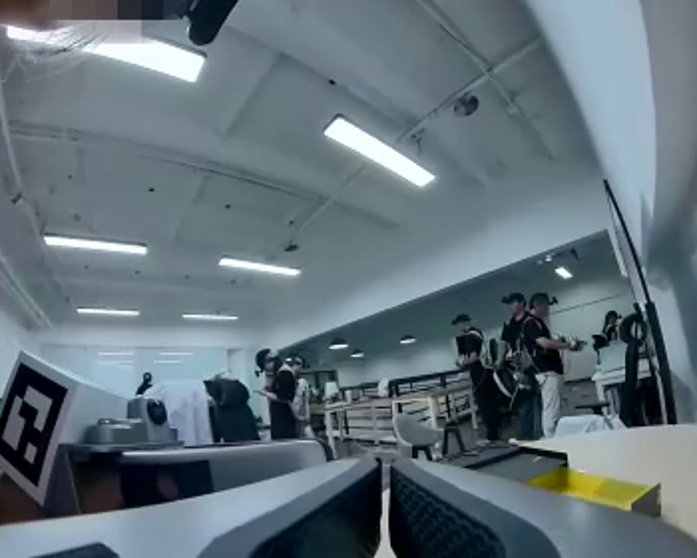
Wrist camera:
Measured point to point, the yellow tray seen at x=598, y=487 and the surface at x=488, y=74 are 2492 mm apart.
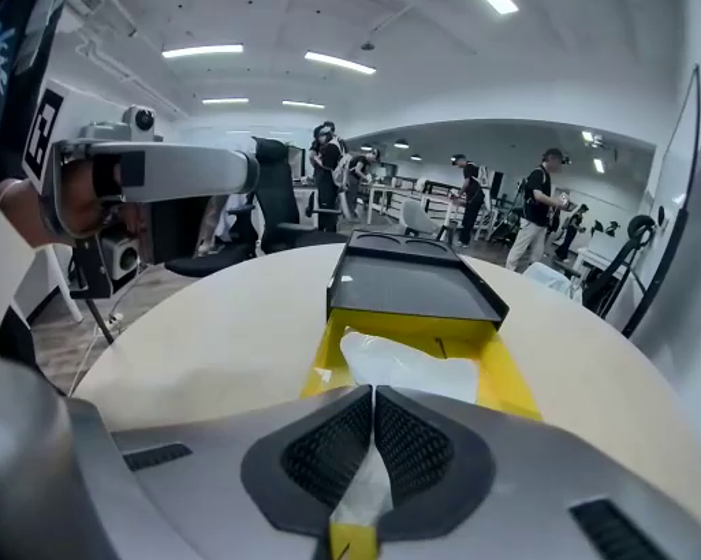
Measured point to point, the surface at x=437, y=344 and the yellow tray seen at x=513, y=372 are 95 mm apart.
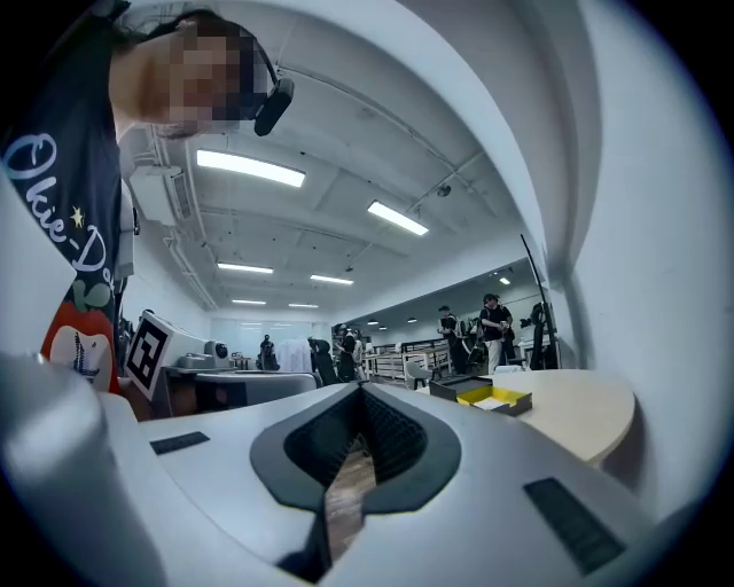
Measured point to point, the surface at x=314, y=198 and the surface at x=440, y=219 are 2349 mm apart.
